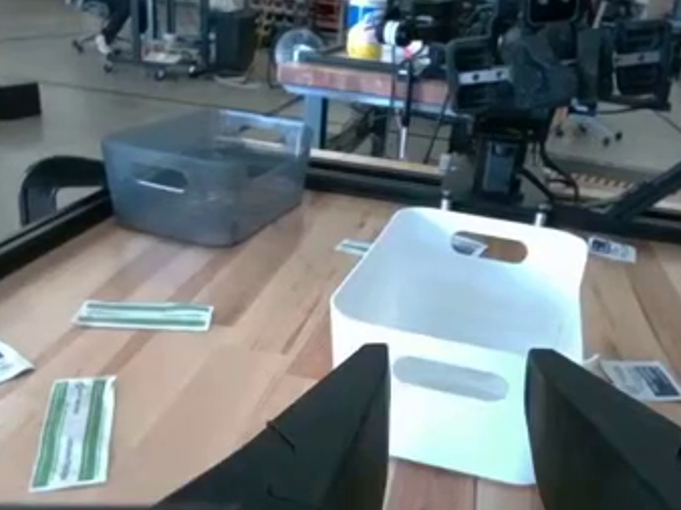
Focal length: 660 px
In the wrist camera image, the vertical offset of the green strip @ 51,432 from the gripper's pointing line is 14 centimeters down.
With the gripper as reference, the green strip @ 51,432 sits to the left.
